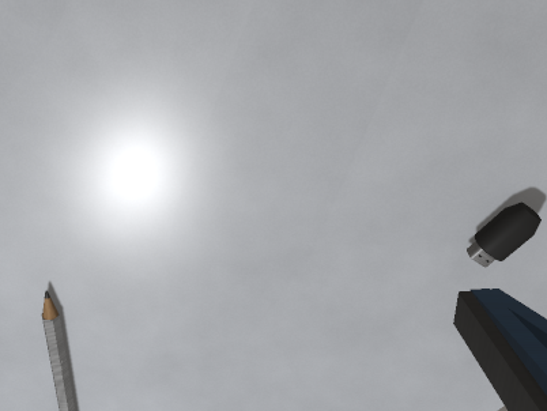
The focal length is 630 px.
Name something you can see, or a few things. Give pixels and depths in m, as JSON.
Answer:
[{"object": "pencil", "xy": [63, 388], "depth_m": 0.314}, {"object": "plug", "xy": [504, 234], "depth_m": 0.261}]

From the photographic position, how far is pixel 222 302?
295 mm

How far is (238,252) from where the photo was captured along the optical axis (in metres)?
0.28

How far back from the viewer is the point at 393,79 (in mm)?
238

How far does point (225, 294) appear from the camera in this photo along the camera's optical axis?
0.29 meters

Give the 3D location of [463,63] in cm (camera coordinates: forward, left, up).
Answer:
(23.5, -6.8, 5.1)

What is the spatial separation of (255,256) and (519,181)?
112 mm

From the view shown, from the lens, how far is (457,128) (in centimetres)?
24.9

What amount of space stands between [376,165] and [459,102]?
0.126 ft

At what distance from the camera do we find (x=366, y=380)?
12.71 inches

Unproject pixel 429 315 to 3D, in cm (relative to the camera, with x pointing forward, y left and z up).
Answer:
(30.0, -7.2, -5.1)

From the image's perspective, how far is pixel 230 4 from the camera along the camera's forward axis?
22.2cm

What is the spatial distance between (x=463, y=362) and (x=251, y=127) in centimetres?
16.3

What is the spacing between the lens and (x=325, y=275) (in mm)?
287
